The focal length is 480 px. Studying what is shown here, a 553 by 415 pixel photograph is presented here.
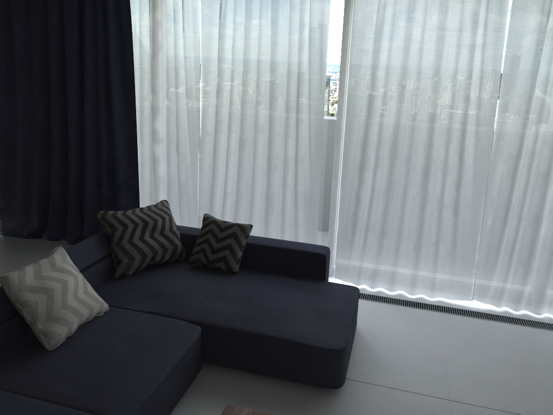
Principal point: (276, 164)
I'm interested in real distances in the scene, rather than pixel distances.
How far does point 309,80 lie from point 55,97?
7.89 ft

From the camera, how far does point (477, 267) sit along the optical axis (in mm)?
3783

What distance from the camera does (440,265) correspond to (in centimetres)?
387

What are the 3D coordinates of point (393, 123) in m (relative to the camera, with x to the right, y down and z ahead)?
(0.92, -0.32, 3.73)

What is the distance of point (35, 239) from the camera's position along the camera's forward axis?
190 inches

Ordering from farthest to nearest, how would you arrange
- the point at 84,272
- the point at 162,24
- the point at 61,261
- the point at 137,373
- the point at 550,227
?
the point at 162,24 → the point at 550,227 → the point at 84,272 → the point at 61,261 → the point at 137,373

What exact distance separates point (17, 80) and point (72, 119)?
68 centimetres

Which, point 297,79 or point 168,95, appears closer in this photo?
point 297,79

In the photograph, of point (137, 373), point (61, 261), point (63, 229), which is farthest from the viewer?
point (63, 229)

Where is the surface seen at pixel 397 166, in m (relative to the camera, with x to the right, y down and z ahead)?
(0.96, 0.01, 3.80)

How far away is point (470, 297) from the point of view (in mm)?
3845

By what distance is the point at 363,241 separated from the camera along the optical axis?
13.1 ft

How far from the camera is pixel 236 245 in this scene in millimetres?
3505

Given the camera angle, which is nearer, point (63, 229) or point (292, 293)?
point (292, 293)

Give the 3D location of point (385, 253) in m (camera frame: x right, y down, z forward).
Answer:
(0.91, 0.73, 3.97)

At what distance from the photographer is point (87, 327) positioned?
2.70 m

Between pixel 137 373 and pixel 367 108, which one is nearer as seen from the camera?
pixel 137 373

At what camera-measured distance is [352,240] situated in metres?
3.98

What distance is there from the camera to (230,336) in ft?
9.25

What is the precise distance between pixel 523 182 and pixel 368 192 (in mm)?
1158

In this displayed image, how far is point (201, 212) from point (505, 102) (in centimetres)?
269

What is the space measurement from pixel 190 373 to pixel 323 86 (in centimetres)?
234

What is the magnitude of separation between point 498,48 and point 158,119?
112 inches
